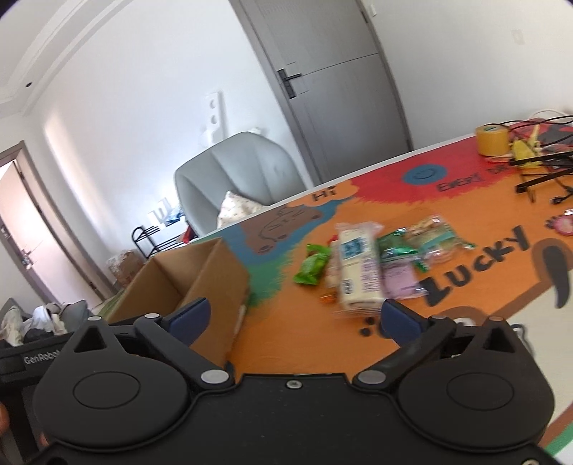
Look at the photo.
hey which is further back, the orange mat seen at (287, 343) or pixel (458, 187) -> Farther: pixel (458, 187)
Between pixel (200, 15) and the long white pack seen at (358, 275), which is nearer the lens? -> The long white pack seen at (358, 275) is closer to the camera.
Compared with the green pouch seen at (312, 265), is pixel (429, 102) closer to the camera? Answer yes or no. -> No
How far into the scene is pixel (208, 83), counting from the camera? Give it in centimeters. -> Close to 166.2 cm.
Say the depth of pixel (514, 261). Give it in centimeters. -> Looks like 23.4 cm.
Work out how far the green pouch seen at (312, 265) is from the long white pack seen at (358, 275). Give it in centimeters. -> 8.9 cm or so.
